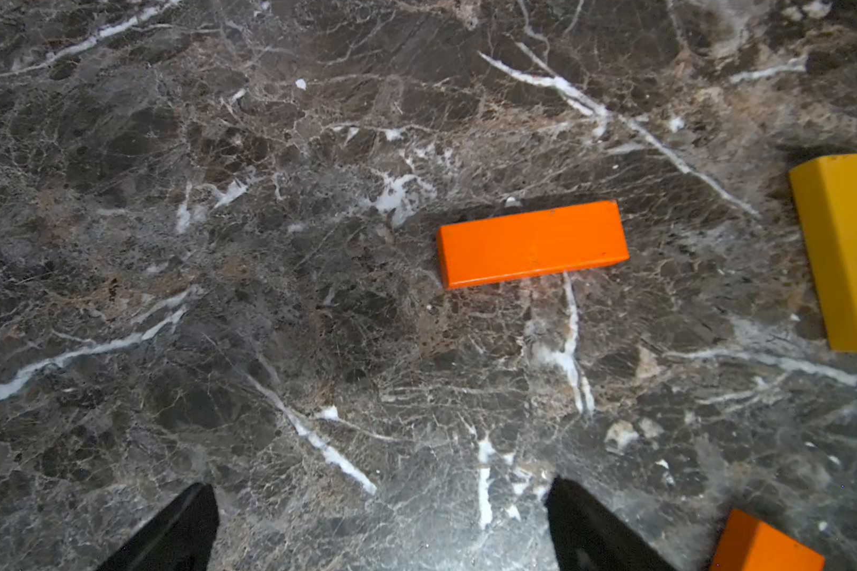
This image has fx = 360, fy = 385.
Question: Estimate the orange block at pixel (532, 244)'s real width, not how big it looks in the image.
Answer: roughly 30 mm

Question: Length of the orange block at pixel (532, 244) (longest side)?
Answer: roughly 90 mm

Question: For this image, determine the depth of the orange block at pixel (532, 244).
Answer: roughly 176 mm

